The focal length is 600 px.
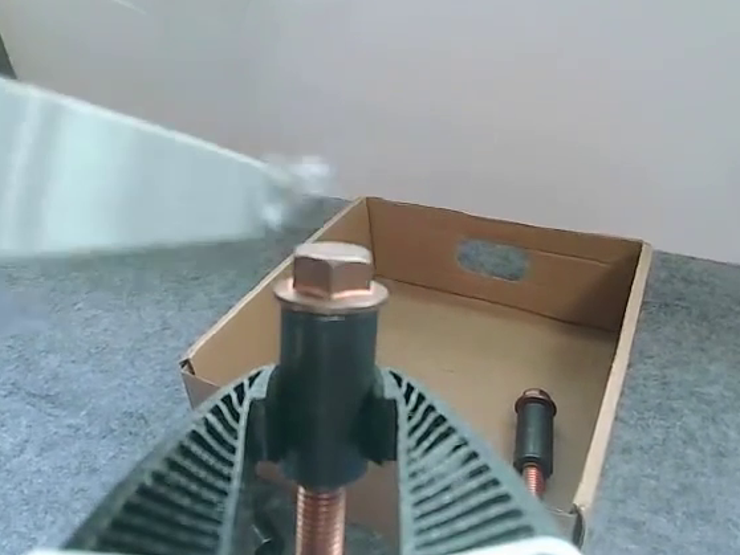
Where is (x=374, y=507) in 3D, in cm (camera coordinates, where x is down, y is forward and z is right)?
(9.7, 25.3, 0.2)

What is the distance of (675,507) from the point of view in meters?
0.27

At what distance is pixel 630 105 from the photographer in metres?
0.39

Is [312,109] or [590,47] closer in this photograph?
[590,47]

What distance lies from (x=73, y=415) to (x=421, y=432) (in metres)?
0.33

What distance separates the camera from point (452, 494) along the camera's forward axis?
3.54 inches

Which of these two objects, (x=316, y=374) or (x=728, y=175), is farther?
(x=728, y=175)

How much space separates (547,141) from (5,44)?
594 mm

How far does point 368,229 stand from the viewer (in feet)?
1.33

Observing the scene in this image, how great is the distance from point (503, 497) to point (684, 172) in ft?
1.22

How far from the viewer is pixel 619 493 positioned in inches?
10.78

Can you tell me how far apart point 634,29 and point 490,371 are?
0.23m

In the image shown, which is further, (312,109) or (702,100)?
(312,109)

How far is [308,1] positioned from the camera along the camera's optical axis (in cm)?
46.1

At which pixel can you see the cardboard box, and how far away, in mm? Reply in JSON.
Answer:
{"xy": [586, 277], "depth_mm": 349}

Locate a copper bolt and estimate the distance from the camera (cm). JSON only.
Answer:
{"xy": [328, 347], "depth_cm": 11.1}

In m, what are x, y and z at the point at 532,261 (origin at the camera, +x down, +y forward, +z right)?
(-0.010, 0.363, 0.100)

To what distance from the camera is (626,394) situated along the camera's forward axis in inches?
12.61

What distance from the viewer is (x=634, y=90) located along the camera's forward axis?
380mm
